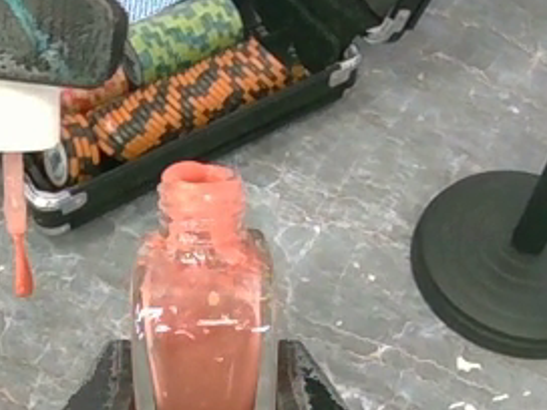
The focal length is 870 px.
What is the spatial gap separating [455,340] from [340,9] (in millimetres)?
207

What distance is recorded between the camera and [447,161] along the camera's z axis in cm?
50.6

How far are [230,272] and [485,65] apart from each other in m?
0.471

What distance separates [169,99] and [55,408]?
0.577 ft

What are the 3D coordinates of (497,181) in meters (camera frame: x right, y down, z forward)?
(0.120, -0.012, 0.477)

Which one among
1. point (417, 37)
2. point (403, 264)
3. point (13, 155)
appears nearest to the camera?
point (13, 155)

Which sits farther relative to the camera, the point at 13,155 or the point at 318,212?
the point at 318,212

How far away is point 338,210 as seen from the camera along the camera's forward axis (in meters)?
0.481

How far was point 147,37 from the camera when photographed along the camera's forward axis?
49.2 centimetres

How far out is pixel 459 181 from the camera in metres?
0.478

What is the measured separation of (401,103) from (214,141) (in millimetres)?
125

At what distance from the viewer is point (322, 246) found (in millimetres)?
465

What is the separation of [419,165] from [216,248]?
0.395 m

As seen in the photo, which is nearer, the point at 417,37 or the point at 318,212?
the point at 318,212

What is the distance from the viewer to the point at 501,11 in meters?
0.591

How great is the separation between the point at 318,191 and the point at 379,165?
4.0 cm

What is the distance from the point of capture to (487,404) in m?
0.413

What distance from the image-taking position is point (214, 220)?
0.396ft

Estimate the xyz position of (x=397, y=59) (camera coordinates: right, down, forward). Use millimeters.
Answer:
(76, -90, 558)

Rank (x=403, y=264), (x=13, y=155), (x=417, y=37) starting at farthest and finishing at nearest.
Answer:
(x=417, y=37) → (x=403, y=264) → (x=13, y=155)

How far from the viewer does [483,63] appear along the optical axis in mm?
559

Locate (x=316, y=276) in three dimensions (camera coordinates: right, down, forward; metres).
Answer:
(0.022, 0.038, 0.453)
